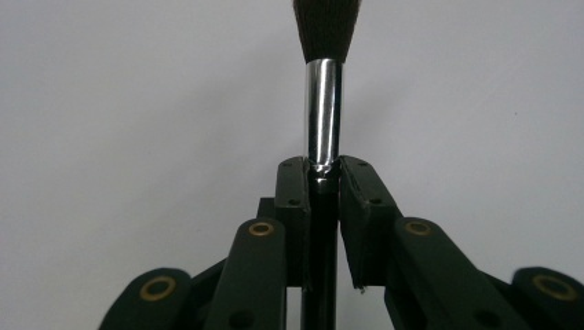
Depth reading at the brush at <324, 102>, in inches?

About 3.6 inches.

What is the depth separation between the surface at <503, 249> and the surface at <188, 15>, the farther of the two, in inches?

2.5 inches more distance.

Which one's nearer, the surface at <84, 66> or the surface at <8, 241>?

Pretty sure it's the surface at <8, 241>.

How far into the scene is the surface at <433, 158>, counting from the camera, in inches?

Estimated at 6.6 inches.

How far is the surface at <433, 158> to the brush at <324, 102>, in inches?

The distance is about 4.2 inches.

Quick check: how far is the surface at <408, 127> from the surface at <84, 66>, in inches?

Around 8.4 inches.

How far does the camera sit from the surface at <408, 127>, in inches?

6.9 inches or so.

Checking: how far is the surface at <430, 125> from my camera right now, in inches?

Somewhere near 6.9 inches.

